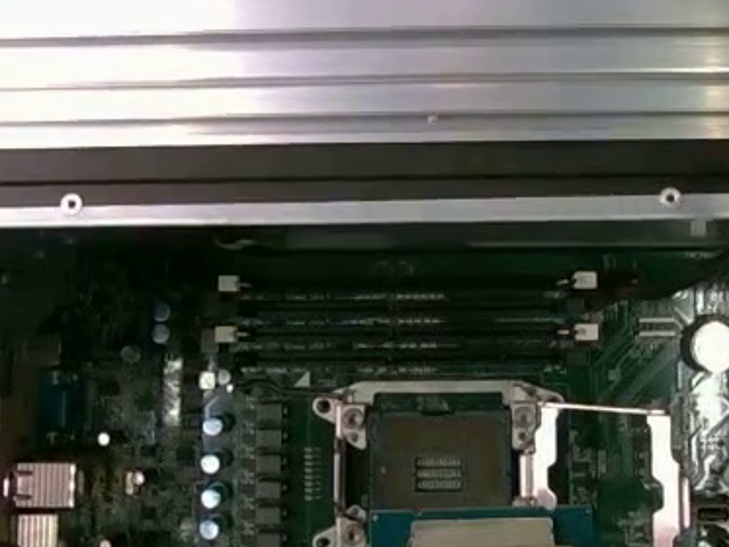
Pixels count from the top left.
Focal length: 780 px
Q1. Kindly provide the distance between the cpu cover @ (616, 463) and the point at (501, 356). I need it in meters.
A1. 0.06 meters

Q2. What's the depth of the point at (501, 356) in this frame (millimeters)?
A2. 315 millimeters

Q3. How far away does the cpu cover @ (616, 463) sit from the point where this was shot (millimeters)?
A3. 308 millimeters

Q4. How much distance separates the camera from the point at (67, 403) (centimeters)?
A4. 33 centimeters

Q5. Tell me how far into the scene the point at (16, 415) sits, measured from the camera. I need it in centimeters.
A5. 31 centimeters

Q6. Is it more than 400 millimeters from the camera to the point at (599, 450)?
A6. No

